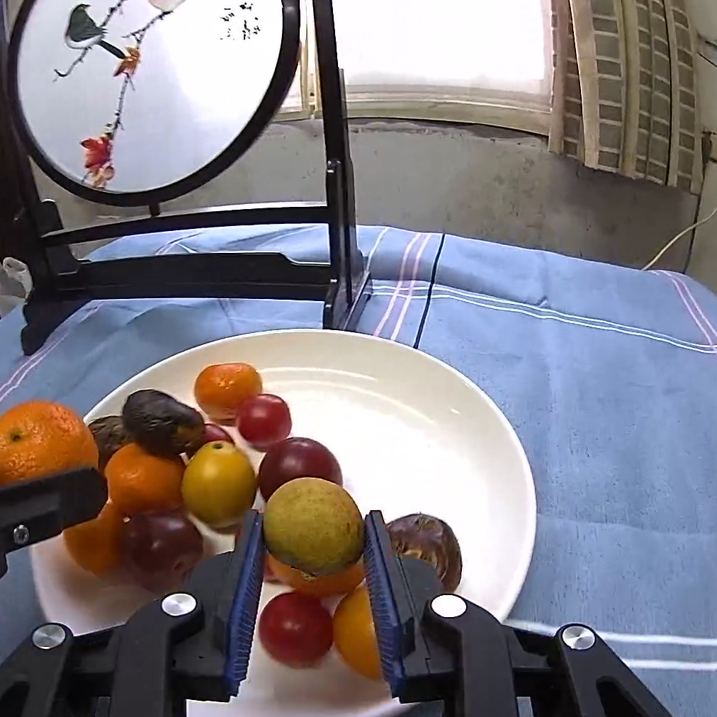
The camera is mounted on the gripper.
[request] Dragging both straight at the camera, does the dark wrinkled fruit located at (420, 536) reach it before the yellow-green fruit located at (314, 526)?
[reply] no
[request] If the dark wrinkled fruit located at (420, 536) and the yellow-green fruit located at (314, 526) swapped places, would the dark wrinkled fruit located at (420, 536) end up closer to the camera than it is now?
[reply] yes
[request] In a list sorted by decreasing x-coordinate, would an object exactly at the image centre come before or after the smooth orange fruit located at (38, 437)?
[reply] before
